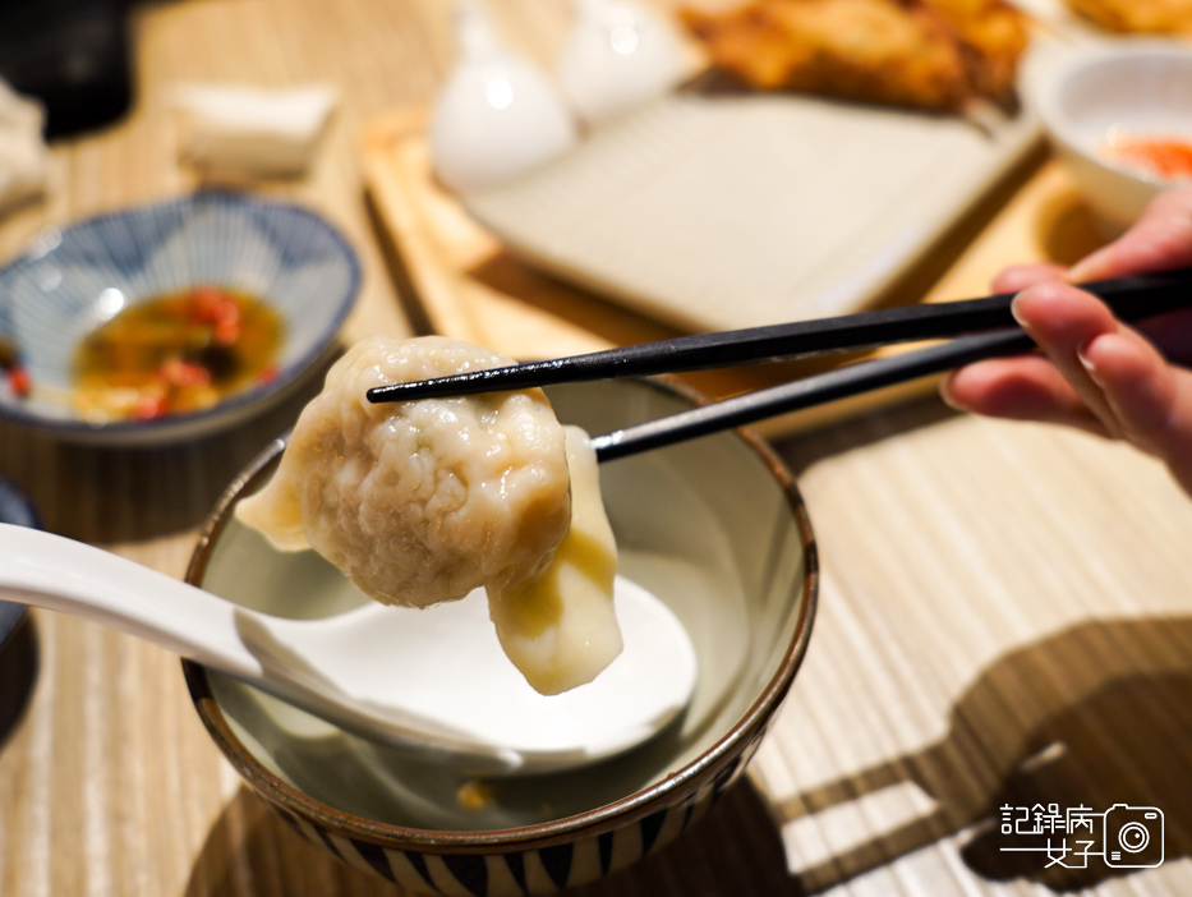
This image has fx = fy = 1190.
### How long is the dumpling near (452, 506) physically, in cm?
It's 6.5 centimetres long.

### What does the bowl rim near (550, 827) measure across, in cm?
Something like 9.3 centimetres.

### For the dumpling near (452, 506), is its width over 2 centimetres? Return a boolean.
true

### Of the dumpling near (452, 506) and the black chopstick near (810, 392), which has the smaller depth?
That's the dumpling.

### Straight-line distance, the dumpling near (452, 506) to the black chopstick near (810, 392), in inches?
Approximately 3.1 inches.

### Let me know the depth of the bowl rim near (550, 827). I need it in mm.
It's roughly 179 millimetres from the lens.

